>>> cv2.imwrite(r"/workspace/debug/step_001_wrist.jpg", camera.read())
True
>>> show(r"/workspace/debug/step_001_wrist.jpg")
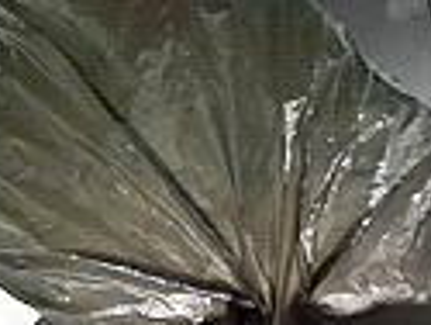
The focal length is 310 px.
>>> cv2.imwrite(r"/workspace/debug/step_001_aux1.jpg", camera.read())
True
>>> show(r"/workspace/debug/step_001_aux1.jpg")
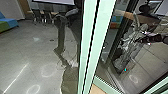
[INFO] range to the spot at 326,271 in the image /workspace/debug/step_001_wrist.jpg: 139 mm
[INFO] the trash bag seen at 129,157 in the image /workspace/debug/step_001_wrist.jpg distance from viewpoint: 143 mm
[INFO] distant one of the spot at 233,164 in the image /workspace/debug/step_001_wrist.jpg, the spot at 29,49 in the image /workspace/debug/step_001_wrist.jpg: the spot at 29,49 in the image /workspace/debug/step_001_wrist.jpg
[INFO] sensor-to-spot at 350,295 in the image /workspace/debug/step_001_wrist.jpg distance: 139 mm
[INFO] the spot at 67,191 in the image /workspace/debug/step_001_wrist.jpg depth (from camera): 152 mm
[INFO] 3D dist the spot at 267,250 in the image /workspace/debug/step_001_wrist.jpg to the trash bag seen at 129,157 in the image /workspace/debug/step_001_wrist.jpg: 74 mm
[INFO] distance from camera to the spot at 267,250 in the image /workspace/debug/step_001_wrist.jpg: 136 mm
